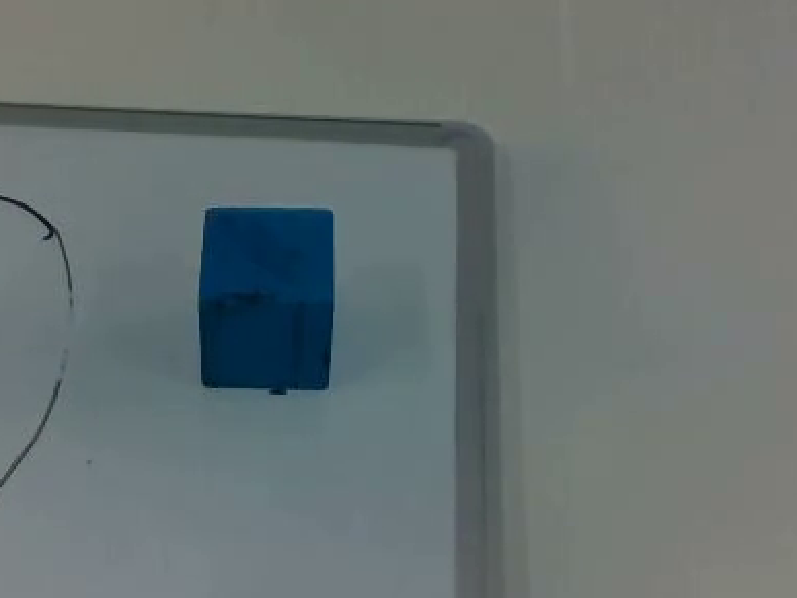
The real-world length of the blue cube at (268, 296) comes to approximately 7 centimeters.
